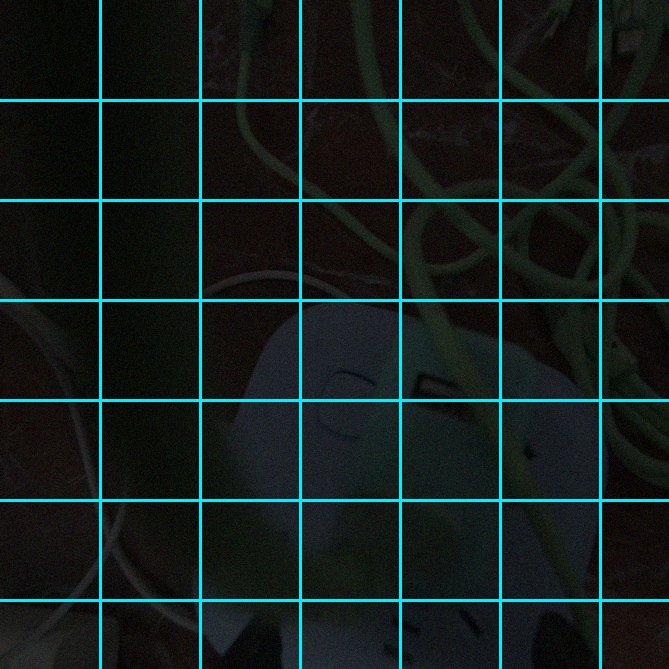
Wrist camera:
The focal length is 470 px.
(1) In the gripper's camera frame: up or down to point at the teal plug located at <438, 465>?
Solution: up
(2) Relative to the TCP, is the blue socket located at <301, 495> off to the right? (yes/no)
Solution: no
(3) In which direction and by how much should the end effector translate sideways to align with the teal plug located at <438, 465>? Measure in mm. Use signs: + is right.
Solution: 7
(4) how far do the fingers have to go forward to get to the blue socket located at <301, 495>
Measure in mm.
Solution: 37
